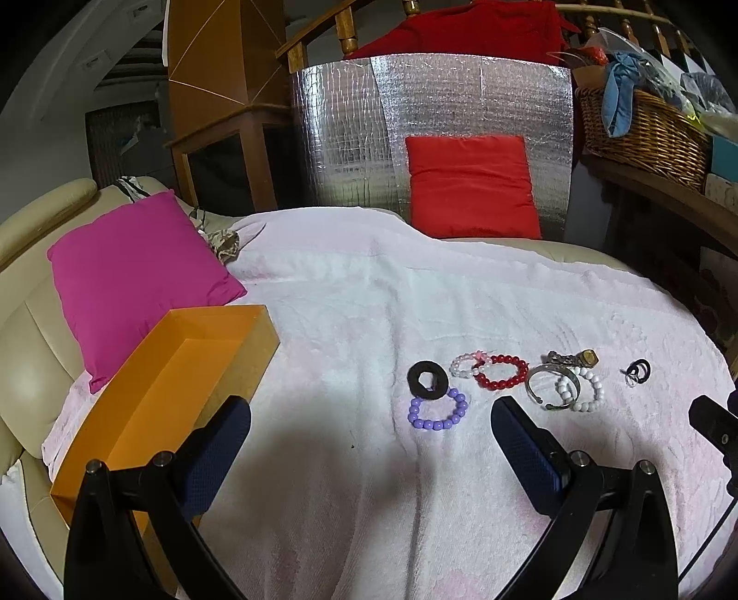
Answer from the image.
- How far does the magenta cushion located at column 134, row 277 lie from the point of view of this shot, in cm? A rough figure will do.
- 39 cm
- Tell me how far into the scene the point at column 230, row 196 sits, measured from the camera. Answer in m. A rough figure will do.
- 0.86 m
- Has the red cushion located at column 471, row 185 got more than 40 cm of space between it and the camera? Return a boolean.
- True
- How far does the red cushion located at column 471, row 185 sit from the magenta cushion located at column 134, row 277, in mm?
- 876 mm
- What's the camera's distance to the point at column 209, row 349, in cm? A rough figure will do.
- 38 cm
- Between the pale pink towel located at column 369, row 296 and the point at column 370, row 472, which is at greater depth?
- The pale pink towel located at column 369, row 296
